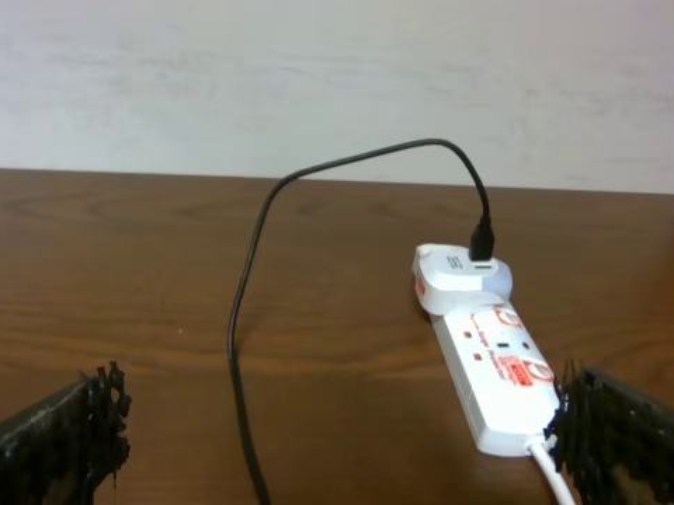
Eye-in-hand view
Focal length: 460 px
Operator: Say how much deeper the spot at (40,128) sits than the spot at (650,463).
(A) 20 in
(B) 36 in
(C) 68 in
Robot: (A)
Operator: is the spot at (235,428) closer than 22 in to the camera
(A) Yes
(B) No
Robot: (A)
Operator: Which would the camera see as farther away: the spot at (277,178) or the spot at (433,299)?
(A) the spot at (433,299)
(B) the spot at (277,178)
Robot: (B)
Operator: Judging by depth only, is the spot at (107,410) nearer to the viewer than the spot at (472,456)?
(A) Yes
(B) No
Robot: (A)
